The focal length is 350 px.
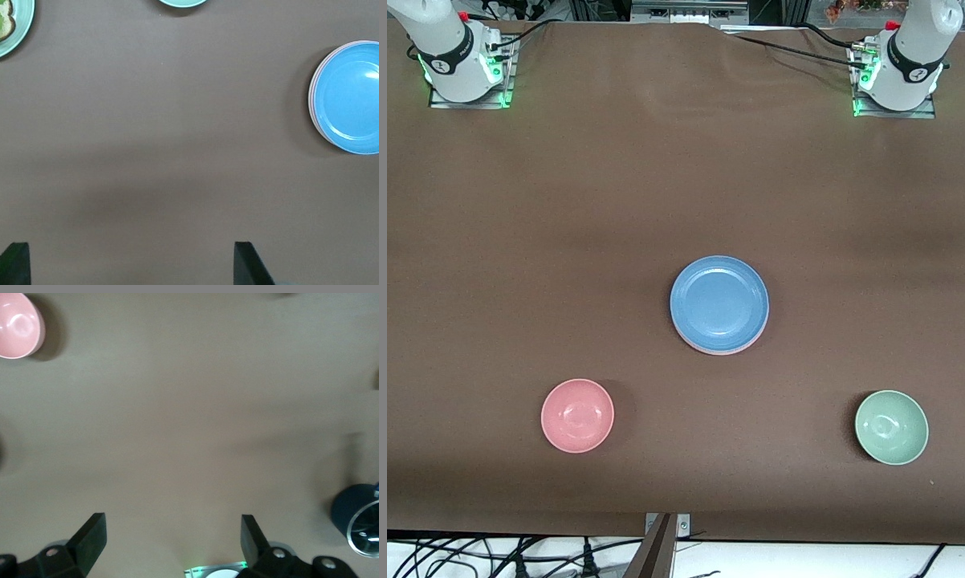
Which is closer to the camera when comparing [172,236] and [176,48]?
[176,48]

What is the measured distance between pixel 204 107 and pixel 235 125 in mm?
66

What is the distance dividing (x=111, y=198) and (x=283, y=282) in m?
0.378

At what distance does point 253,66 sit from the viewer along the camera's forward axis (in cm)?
62.5

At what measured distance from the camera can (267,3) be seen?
60.7cm

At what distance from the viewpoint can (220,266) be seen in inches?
27.23

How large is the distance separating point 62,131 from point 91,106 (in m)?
0.069

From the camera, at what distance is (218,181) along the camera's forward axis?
65.7cm

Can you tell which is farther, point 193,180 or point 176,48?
point 193,180

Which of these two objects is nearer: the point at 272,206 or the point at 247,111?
the point at 247,111

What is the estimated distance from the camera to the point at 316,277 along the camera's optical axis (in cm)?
73.0

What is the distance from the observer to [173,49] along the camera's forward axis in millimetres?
596

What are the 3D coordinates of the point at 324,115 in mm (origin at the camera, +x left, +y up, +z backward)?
(-245, 51, -654)

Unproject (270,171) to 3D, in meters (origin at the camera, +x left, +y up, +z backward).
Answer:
(-0.149, -0.053, -0.670)

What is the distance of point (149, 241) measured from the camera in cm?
65.8

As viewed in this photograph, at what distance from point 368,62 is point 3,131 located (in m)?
0.665

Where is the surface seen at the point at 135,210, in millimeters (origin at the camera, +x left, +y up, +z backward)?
(101, -123, -641)

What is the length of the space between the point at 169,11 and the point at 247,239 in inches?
17.64

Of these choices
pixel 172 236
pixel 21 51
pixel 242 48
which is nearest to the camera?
pixel 21 51

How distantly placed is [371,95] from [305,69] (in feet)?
0.440

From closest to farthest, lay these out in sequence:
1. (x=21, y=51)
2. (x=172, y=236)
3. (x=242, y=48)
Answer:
1. (x=21, y=51)
2. (x=242, y=48)
3. (x=172, y=236)

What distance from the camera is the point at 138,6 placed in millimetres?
571

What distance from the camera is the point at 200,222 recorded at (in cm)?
66.7
